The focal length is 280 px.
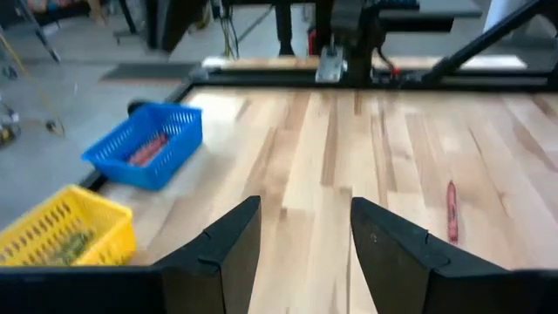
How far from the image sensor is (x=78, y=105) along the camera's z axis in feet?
8.495

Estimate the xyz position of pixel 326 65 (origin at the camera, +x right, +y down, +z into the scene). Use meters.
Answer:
(0.100, -0.208, 0.626)

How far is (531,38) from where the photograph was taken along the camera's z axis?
2809mm

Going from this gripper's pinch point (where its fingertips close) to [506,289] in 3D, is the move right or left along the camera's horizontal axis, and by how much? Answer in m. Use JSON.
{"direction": "right", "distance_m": 0.024}

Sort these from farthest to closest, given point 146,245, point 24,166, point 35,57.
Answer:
point 35,57, point 24,166, point 146,245

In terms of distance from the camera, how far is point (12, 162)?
6.497 feet

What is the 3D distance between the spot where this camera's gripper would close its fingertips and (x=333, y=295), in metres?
0.199

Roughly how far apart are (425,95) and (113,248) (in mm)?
559

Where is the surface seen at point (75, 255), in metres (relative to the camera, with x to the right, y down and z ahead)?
(-0.235, 0.110, 0.318)

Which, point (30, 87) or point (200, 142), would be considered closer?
point (200, 142)

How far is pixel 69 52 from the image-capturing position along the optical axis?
377.7 cm

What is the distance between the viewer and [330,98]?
0.563 m

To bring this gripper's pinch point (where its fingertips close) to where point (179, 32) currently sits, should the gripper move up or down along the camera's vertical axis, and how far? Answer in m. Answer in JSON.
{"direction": "up", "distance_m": 0.145}

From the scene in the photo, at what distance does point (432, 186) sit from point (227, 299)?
367 mm

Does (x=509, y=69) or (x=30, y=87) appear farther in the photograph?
(x=30, y=87)

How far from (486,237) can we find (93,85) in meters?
3.482

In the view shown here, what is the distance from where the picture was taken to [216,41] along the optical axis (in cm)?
360.8

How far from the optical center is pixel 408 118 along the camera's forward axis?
0.489 meters

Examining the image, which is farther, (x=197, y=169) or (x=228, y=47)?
(x=228, y=47)

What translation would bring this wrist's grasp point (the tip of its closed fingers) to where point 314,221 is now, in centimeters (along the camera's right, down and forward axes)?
(2.9, 5.4, 22.9)

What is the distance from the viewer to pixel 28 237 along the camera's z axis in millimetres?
304

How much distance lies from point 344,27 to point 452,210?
0.352 m

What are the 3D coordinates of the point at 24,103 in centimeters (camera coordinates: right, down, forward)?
(-248.1, -54.4, 270.2)

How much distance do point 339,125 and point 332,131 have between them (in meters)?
0.022

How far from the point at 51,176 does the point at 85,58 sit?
2.467 meters

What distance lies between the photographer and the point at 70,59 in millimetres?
3572

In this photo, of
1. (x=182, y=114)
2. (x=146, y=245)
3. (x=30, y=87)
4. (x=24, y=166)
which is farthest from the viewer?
(x=30, y=87)
